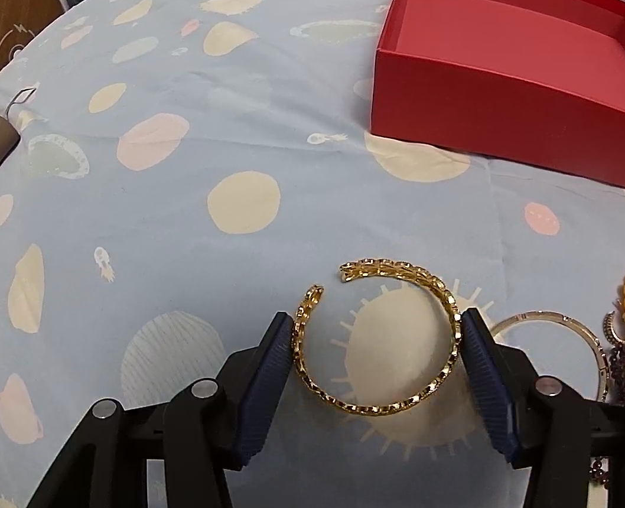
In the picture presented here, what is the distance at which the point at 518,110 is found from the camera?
132mm

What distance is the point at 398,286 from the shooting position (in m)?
0.137

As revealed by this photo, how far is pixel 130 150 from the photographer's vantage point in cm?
18.8

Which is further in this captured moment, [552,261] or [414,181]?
[414,181]

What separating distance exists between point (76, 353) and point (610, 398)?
0.224 m

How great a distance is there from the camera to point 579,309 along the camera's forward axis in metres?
0.121

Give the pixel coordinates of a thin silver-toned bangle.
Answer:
(568,331)

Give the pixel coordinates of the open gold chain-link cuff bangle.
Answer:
(379, 338)

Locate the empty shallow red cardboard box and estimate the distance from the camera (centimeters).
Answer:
(550, 133), 13.5 centimeters

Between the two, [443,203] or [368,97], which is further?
[368,97]

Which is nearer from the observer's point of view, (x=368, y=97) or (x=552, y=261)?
(x=552, y=261)

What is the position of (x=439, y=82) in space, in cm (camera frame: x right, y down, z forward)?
(5.2, -7.2, 13.4)

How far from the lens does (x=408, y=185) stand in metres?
0.158

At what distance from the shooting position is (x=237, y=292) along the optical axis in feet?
0.466

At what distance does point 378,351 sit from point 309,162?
9.3 cm

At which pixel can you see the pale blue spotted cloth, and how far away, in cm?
(184, 146), 18.4 cm

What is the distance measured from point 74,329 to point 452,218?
178 mm

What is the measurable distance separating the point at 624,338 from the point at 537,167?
9.8cm

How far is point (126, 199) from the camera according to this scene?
0.170 meters

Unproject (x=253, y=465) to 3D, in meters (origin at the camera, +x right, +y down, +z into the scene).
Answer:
(-0.023, 0.074, 0.111)

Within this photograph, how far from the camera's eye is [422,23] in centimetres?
23.2
